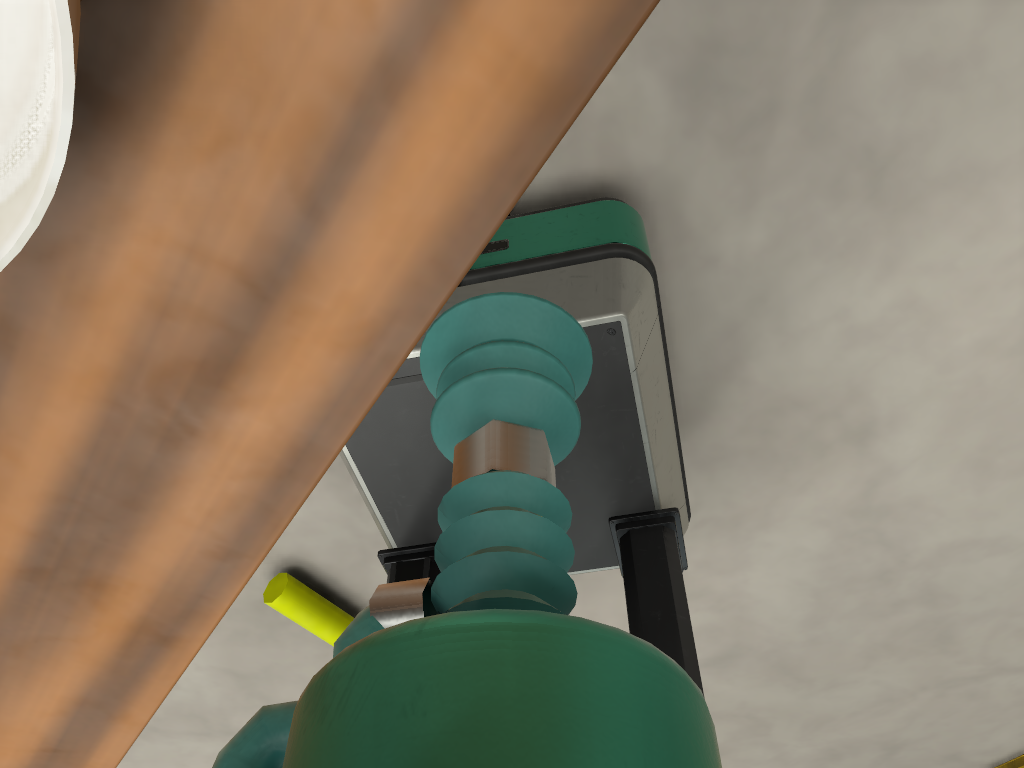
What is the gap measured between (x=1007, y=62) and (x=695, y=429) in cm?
69.6

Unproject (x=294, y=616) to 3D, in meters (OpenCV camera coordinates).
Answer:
(-0.429, 0.458, 1.701)

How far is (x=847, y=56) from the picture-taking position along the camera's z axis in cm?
105.4

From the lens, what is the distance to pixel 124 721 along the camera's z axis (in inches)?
15.65

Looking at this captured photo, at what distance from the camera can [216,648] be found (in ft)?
6.341

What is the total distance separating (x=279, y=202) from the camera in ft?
0.719

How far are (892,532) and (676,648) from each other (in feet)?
2.574

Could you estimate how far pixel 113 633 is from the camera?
0.349 meters

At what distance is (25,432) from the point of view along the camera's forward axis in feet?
0.898

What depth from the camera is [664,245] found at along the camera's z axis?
1233 mm

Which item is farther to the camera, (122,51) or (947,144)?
(947,144)

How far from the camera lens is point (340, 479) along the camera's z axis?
1.561 m

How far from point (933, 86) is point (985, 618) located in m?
1.266

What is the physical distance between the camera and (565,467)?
3.851 feet

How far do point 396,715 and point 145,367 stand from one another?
217mm

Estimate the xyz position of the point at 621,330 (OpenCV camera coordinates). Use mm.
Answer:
(129, -63, 1017)

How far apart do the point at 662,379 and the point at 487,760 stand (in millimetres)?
1094

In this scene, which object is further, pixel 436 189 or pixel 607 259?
pixel 607 259

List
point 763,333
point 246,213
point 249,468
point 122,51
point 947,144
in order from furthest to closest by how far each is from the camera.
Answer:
1. point 763,333
2. point 947,144
3. point 249,468
4. point 246,213
5. point 122,51

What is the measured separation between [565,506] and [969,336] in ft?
4.691

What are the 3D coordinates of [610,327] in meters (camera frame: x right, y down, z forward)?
(0.116, -0.066, 1.015)

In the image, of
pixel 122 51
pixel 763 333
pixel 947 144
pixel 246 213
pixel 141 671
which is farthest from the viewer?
pixel 763 333

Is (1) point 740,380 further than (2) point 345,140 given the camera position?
Yes
